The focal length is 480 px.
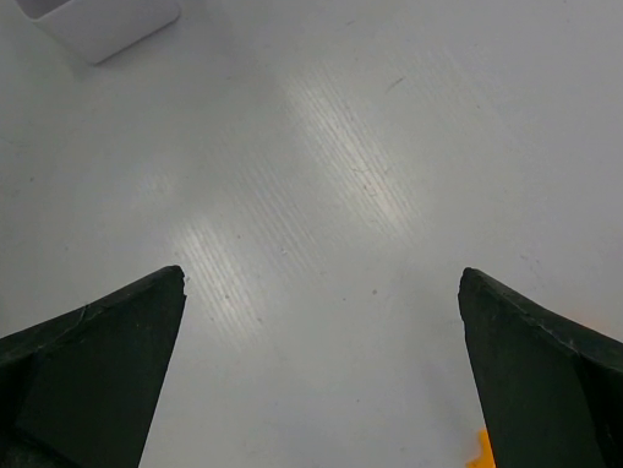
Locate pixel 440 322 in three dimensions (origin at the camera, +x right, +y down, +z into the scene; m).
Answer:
(0.092, 0.063, 0.341)

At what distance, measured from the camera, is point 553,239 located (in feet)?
1.100

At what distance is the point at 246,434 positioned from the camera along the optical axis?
0.352m

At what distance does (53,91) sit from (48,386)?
39.8cm

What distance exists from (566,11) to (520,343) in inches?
14.06

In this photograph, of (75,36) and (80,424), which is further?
(75,36)

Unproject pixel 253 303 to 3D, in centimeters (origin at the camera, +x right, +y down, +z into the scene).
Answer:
(-4.2, 5.1, 36.3)

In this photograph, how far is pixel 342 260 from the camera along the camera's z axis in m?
0.357

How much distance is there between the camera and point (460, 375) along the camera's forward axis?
0.334 metres

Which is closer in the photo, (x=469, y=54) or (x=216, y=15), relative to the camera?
(x=469, y=54)

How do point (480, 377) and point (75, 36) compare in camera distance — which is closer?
point (480, 377)

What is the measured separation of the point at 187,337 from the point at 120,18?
25.0cm

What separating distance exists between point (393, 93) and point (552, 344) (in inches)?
12.25

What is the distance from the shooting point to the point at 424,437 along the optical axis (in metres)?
0.333

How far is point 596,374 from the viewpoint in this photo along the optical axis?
2.74 inches

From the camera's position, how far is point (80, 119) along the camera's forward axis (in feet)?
1.326

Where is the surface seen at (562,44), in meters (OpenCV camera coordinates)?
(0.192, -0.145, 0.351)

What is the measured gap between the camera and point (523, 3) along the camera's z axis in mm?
360

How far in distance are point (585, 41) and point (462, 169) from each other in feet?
0.456

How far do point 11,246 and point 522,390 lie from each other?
41.6cm

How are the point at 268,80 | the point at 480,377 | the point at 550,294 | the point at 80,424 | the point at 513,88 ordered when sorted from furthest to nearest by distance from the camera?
1. the point at 268,80
2. the point at 513,88
3. the point at 550,294
4. the point at 480,377
5. the point at 80,424

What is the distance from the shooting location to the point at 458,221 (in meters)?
0.347

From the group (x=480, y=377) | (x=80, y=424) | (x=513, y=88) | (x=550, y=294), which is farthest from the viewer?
(x=513, y=88)
